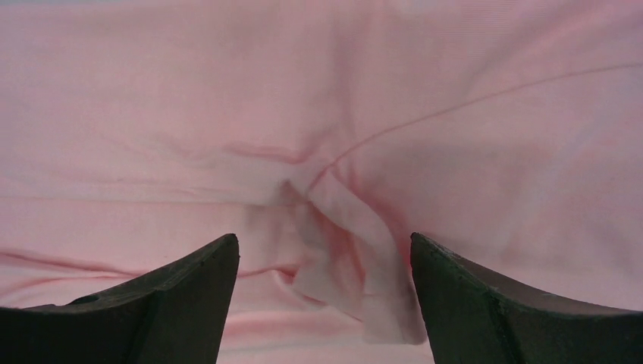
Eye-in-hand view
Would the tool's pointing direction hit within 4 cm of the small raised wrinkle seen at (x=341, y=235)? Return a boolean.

True

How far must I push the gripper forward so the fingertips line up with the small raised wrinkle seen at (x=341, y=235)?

0.6 in.

